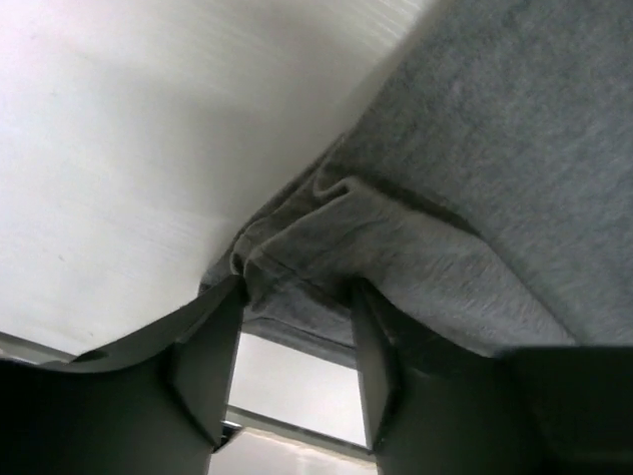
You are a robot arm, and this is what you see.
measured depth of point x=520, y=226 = 0.15 m
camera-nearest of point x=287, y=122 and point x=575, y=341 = point x=287, y=122
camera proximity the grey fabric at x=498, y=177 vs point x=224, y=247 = the grey fabric at x=498, y=177
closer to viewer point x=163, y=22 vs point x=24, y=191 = point x=163, y=22
